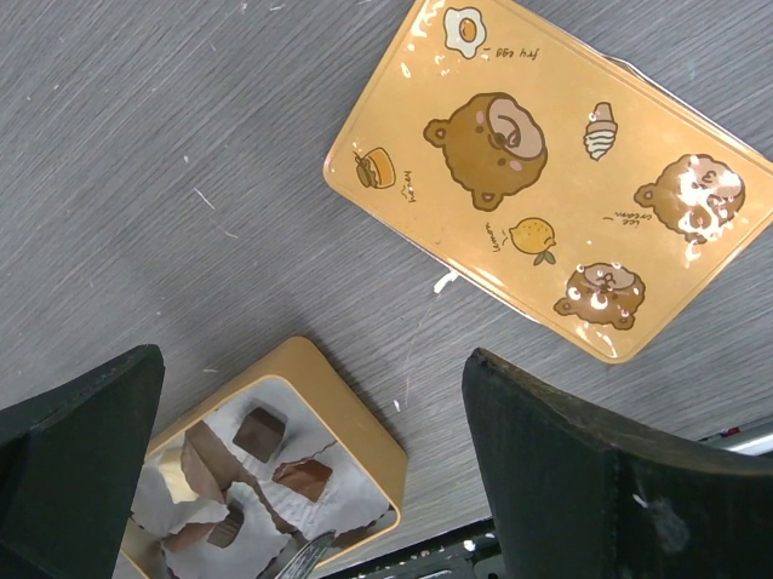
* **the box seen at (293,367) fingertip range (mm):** 143
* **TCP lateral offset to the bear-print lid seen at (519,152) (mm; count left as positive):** -100
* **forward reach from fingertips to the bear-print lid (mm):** 131
